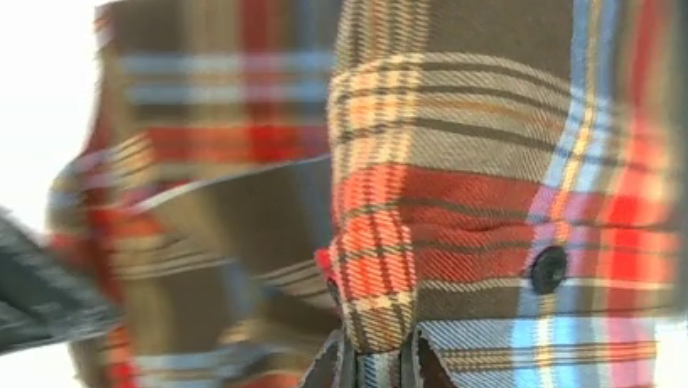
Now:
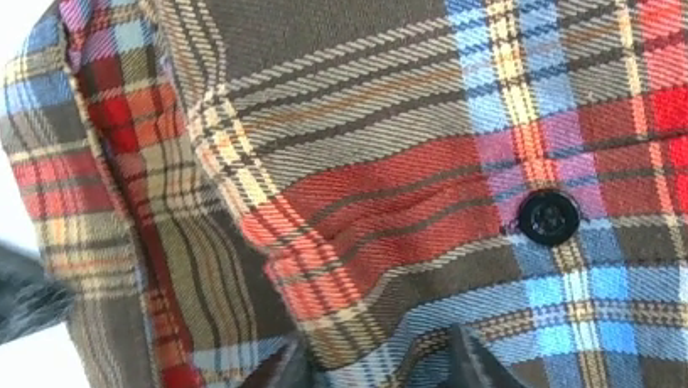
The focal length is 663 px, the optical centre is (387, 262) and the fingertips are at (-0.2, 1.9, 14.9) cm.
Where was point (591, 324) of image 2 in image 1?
[551, 369]
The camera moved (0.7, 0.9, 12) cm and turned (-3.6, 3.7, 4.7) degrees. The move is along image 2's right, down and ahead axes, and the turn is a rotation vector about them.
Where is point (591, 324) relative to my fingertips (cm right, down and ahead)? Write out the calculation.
Same point in image 1: (551, 369)
Lens distortion: small
Corrected for the turn = (551, 369) rotated by (3.6, -3.7, -4.7) degrees = (512, 314)
Disparity in x = 512 − 591 = -79 px
Pixels from centre = 512 − 387 = 125 px
Depth = (focal length × move right − pixels from centre × move ahead) / disparity = (663 × 0.7 − 125 × 12) / (-79) = (464.1 − 1500) / (-79) = -1035.9 / (-79) = 13.1 cm
Right of the camera = (x − centre x) × depth / focal length = (591 − 387) × 13.1 / 663 = 4.0 cm
Down from the camera = (y − centre y) × depth / focal length = (324 − 262) × 13.1 / 663 = 1.2 cm
From the fingertips = (right, down, depth) − fingertips = (4.0, 1.2, 13.1) − (-0.2, 1.9, 14.9) = (4.2, -0.7, -1.8) cm
Would closing now pinch that exact spot? maybe
